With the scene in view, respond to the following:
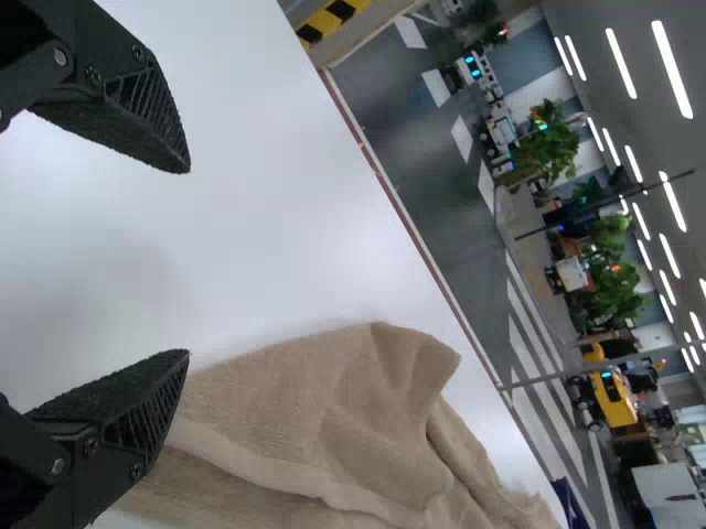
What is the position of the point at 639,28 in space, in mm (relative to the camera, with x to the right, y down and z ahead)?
(3749, -3040, 5602)

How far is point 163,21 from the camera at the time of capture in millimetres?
350

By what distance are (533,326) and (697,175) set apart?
3.080m

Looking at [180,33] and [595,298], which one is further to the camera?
[595,298]

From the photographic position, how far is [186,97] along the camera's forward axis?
1.118 ft

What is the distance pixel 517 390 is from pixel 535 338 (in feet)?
6.469

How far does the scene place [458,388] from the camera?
580mm

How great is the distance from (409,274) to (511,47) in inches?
582.35

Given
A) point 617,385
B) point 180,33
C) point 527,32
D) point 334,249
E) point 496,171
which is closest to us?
point 180,33

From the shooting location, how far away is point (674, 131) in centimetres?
602.6

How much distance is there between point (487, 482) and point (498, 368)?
3.601 m

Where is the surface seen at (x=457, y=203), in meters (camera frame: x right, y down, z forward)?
(1.190, -0.647, 4.918)

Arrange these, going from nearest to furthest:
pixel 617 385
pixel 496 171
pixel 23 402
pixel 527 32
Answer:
pixel 23 402 → pixel 617 385 → pixel 496 171 → pixel 527 32

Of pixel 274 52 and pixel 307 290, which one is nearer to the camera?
pixel 307 290

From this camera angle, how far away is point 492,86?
44.150ft

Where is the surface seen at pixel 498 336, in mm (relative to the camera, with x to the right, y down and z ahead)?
(1415, 744, 4201)

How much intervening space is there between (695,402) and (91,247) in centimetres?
1306.2

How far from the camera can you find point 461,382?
59.5cm

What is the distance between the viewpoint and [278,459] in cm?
23.7

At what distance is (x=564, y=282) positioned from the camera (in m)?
8.623

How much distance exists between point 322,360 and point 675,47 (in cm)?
627.3

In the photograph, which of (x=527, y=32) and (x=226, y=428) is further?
(x=527, y=32)

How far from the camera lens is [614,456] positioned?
7.989 m
